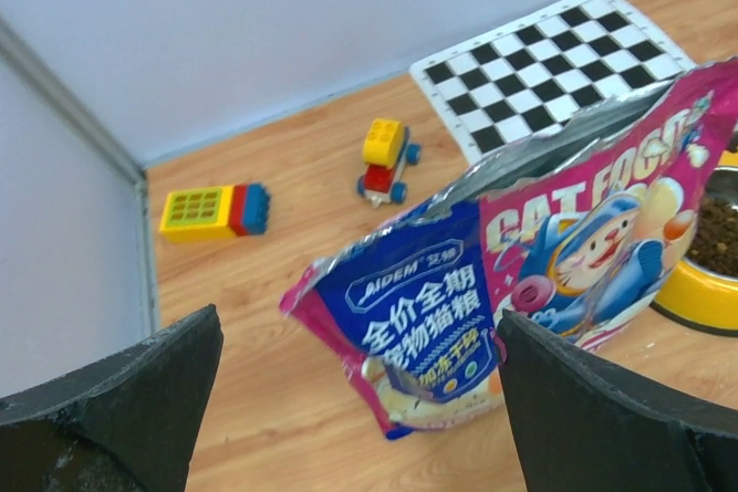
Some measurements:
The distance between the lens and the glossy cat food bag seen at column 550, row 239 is 0.295 m.
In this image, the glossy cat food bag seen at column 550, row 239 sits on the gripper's right.
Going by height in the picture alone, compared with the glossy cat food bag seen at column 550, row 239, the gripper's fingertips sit lower.
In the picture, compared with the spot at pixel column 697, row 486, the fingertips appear higher.
